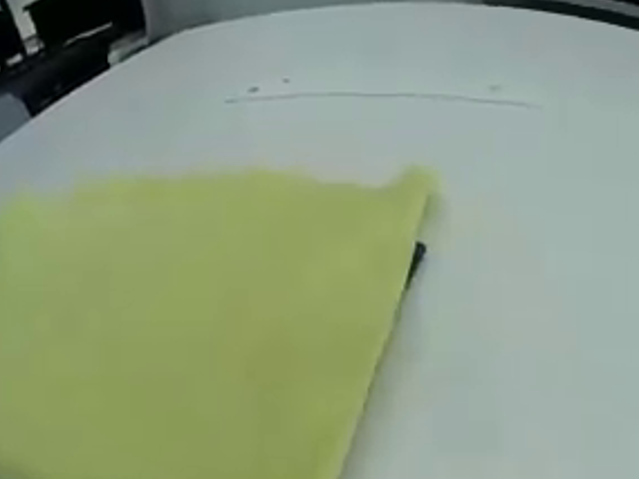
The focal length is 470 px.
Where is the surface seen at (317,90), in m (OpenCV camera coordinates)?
(0.000, -0.144, 0.439)

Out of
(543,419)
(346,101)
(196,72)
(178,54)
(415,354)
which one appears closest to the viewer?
(543,419)

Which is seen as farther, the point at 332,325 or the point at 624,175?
the point at 624,175

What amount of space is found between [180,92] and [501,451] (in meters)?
0.528

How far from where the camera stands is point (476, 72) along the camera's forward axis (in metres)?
0.445

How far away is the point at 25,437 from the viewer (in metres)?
0.156

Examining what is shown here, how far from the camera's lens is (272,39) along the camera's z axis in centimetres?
71.5

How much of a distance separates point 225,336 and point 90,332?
0.071 meters

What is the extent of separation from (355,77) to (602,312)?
35.3 cm

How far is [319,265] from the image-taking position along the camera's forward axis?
208 mm

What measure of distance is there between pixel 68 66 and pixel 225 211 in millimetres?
2252

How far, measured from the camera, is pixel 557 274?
19.7cm

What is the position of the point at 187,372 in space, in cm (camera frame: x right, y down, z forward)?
(-5.1, 5.0, 17.0)

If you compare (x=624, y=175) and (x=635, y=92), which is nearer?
(x=624, y=175)

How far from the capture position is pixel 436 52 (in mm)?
519

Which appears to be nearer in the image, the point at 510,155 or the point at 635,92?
the point at 510,155

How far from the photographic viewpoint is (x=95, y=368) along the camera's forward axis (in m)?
0.180

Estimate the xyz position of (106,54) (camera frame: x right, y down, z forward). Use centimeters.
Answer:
(-104.4, -103.3, 216.7)

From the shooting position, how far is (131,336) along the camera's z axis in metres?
0.193

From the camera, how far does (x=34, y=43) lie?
3364 mm

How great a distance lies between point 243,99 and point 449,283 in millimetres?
330

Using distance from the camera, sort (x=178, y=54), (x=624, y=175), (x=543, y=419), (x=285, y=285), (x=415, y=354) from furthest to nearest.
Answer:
(x=178, y=54), (x=624, y=175), (x=285, y=285), (x=415, y=354), (x=543, y=419)

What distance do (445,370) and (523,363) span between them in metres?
0.031
